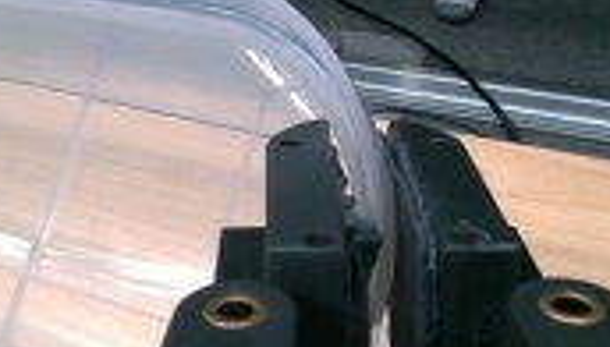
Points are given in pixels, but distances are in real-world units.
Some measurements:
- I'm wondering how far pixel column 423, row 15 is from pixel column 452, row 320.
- about 133.3 cm
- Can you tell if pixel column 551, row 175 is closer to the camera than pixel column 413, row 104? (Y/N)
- Y
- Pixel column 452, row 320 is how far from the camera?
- about 7.9 cm
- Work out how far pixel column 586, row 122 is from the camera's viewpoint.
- about 115.9 cm
